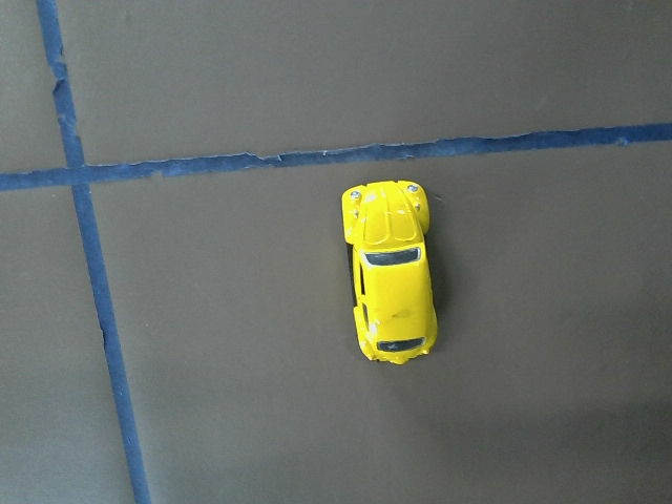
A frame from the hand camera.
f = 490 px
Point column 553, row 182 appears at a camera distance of 286 millimeters.
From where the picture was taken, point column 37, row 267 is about 285 millimeters away.
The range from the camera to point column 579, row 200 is 289 millimeters.
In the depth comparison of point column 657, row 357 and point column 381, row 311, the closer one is point column 381, row 311.
